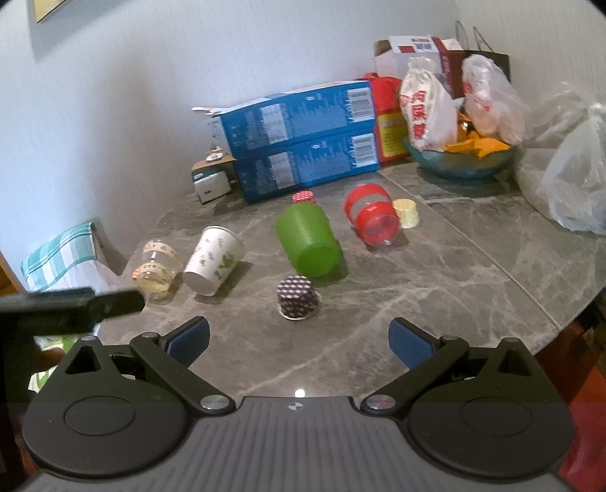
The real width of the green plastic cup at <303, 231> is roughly 2.4 inches.
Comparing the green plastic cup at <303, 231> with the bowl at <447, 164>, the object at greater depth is the bowl.
